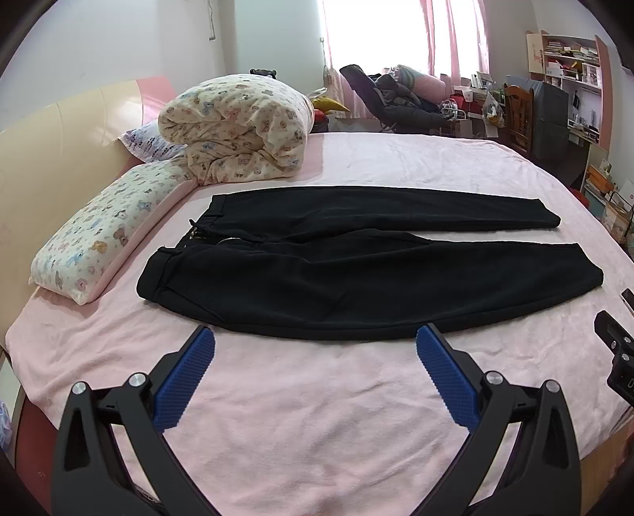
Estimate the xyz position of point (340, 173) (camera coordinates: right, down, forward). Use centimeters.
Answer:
(7.4, -26.5, 73.7)

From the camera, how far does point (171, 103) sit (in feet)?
1.90

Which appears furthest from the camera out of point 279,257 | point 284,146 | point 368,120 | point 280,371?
point 368,120

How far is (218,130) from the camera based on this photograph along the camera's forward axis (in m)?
0.68

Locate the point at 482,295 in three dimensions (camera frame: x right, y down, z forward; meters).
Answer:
(0.251, 0.057, 0.308)

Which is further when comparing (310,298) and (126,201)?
(126,201)

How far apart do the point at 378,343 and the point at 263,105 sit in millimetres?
679

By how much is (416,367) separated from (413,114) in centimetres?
170.3

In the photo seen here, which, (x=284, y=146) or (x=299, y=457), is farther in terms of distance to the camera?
(x=284, y=146)

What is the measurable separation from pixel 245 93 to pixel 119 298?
2.144ft

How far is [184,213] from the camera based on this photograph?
62.4 cm

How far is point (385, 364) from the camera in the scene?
25.2 centimetres

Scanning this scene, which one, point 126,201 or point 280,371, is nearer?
point 280,371

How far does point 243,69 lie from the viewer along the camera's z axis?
6.166 feet

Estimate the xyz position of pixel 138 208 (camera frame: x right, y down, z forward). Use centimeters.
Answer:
(-46.2, -12.8, 50.1)

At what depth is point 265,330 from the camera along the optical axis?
304mm

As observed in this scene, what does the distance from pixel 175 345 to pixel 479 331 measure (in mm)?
427

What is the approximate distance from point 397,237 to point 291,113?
510mm

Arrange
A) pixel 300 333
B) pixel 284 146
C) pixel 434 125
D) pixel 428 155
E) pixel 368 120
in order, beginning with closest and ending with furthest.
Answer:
pixel 300 333, pixel 284 146, pixel 428 155, pixel 434 125, pixel 368 120

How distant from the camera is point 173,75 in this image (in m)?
1.18

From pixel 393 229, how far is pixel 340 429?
0.36 m

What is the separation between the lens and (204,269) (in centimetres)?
36.4

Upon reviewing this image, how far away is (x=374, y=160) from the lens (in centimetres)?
81.8
